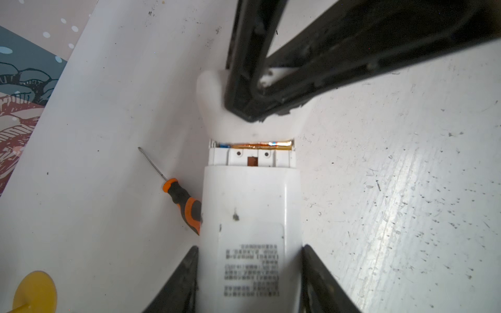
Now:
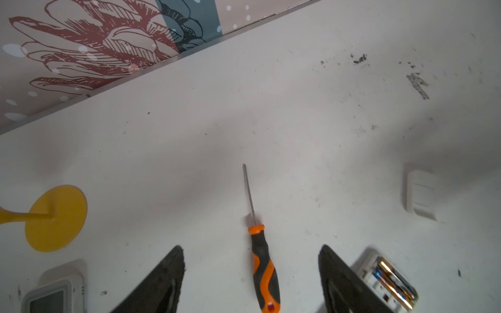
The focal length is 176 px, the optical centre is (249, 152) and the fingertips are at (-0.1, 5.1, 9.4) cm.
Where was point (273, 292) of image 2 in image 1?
[196, 217]
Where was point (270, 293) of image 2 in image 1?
[196, 218]
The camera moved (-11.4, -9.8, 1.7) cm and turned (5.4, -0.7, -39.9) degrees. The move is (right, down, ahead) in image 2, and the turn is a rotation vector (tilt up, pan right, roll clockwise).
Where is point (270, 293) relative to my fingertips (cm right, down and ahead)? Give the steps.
Match in image 1: (196, 218)
Lens distortion: small
Corrected for the turn = (196, 218) rotated by (-5.4, 0.7, 39.9) degrees = (160, 185)
Disparity in x = 160 - 270 = -110 px
Pixels from centre = 160 - 249 = -89 px
Depth = (focal length * move right - pixels from centre * move ahead) / disparity = (176 * (-11.4) - (-89) * 1.7) / (-110) = (-2006.4 - (-151.3)) / (-110) = -1855.1 / (-110) = 16.9 cm
Right of the camera ~ 2.0 cm
Down from the camera ~ 12.7 cm
Offset = (right, down, depth) - fingertips = (2.0, 12.7, 16.9) - (-0.1, 5.1, 9.4) = (2.1, 7.6, 7.5) cm
Between the fingers? no
